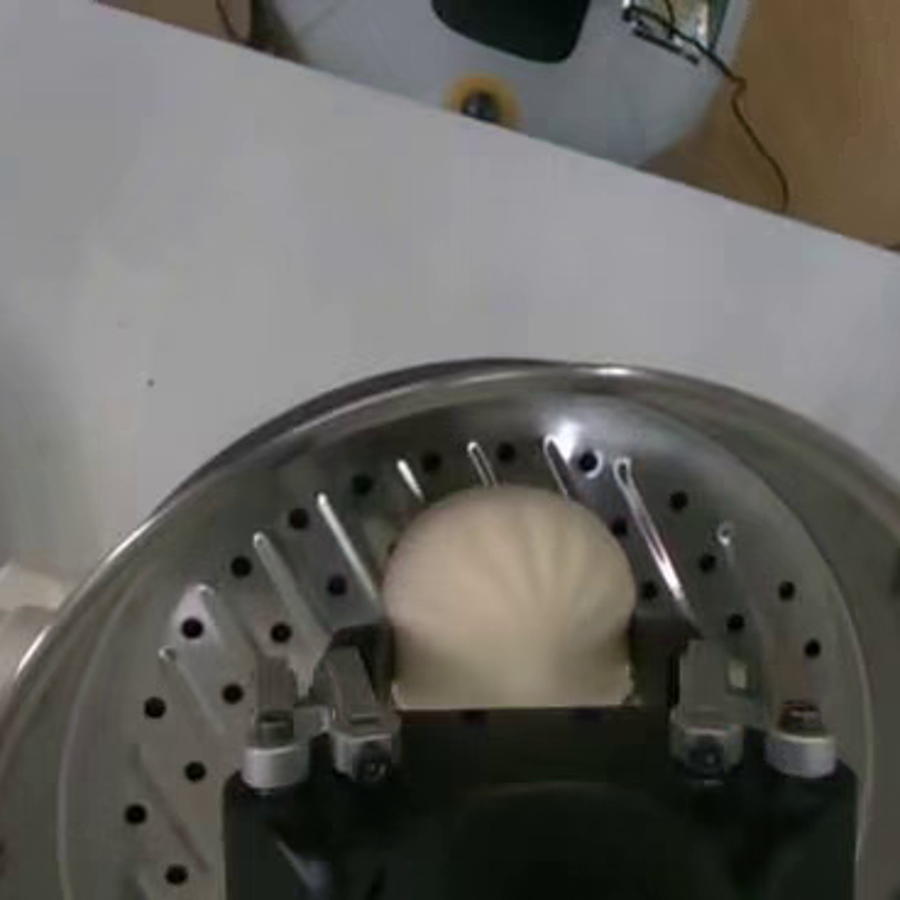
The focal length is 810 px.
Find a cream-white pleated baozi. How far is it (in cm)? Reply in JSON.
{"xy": [507, 595], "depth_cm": 23.0}
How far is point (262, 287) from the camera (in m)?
0.39
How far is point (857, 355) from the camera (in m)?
0.45
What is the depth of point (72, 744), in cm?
23.1
